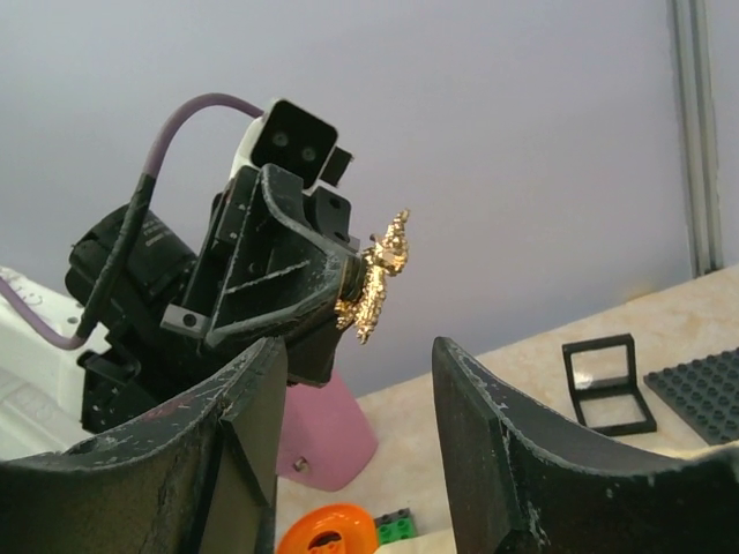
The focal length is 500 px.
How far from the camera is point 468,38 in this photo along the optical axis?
63.8cm

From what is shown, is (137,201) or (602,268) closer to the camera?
(137,201)

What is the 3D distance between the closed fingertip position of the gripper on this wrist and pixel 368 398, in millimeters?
558

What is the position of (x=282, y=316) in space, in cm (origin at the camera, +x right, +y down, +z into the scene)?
(-3.2, 1.5, 18.2)

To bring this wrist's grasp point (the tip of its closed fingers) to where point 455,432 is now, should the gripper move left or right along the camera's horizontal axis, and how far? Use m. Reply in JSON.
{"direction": "right", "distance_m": 0.023}

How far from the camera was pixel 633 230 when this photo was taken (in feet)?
2.461

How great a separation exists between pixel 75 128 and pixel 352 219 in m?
0.360

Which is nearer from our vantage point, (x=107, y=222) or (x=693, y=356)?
(x=107, y=222)

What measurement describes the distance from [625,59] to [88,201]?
733 mm

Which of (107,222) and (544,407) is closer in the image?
(544,407)

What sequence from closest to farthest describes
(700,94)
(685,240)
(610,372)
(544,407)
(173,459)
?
1. (173,459)
2. (544,407)
3. (610,372)
4. (700,94)
5. (685,240)

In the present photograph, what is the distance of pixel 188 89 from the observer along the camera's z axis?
609 millimetres

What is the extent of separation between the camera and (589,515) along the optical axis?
0.048 m

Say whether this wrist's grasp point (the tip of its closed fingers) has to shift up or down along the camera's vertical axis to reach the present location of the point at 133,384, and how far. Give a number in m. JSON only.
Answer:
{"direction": "down", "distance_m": 0.042}

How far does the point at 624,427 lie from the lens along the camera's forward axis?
0.487 metres

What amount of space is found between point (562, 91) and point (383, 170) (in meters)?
0.266

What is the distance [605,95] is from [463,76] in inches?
8.10

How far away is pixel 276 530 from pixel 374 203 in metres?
0.413

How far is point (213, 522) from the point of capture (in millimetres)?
80

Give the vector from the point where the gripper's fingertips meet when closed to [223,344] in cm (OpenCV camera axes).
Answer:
(-5.5, 0.6, 5.4)

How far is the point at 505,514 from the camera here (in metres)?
0.074

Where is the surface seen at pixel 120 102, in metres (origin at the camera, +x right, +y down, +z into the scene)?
(-0.302, -0.212, 0.603)

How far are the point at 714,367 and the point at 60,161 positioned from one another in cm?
79.0

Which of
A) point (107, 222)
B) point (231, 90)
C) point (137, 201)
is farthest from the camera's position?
point (231, 90)

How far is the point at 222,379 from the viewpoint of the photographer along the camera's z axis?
10.7 centimetres

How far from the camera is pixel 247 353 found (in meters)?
0.126

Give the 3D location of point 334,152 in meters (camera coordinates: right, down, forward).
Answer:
(-0.021, -0.074, 0.298)
